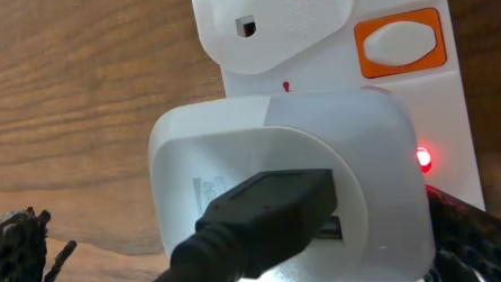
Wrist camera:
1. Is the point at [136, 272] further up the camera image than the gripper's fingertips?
no
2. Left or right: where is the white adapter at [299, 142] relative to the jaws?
right
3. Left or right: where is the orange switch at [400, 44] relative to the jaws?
right
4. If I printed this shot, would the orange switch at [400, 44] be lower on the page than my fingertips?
no
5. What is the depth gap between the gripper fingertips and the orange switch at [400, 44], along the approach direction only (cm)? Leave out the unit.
2.1
